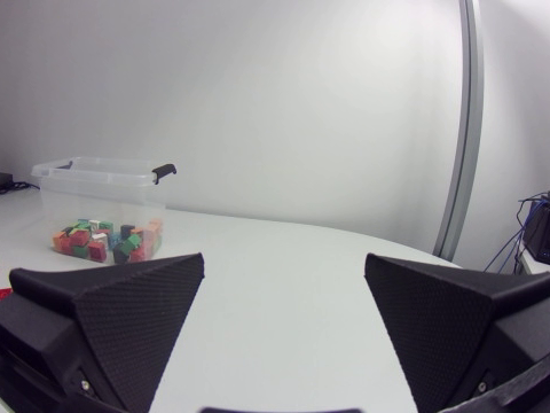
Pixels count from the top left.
depth check: the container seen at (103, 182) vs the spot at (178, 201), which is farther
Answer in a sentence. Given the container seen at (103, 182) and the spot at (178, 201), the farther one from the lens is the spot at (178, 201).
Based on this photo, what's the distance between the spot at (160, 213) and the container seen at (103, 182)? Answer in a sentence. The spot at (160, 213) and the container seen at (103, 182) sit about 17.7cm from each other.
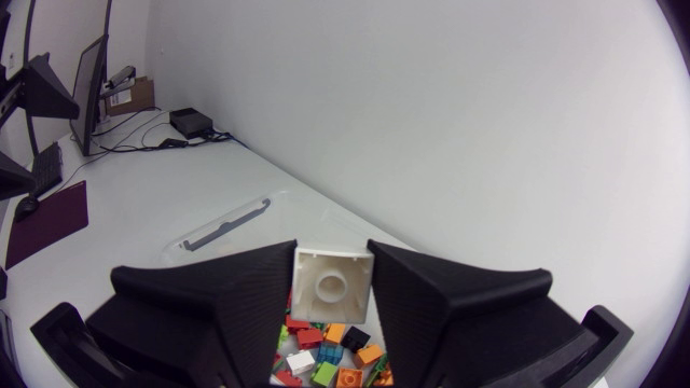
depth check: the white duplo brick seen at (332, 286) vs the spot at (259, 263), which is farther
Answer in a sentence. Given the white duplo brick seen at (332, 286) and the spot at (259, 263), the farther one from the lens is the white duplo brick seen at (332, 286).
Based on this photo, what's the distance between the spot at (146, 60) and the spot at (335, 143)? Answer in a sentence. The spot at (146, 60) and the spot at (335, 143) sit about 226.3cm from each other.
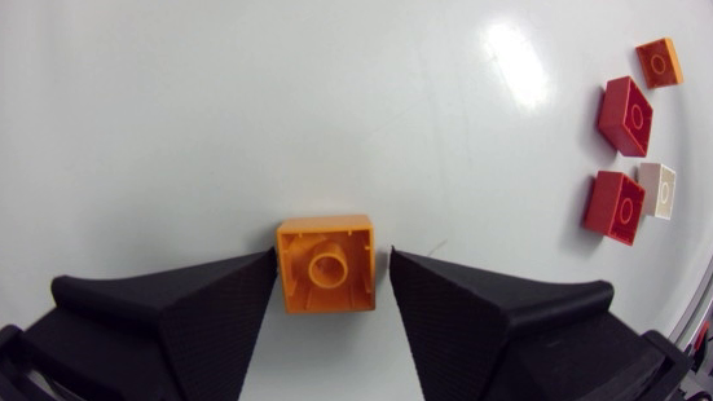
Based on this photo, what's the distance between the spot at (346, 142) and the spot at (302, 127)? Answer in a sentence. The spot at (346, 142) and the spot at (302, 127) sit about 1.8cm from each other.
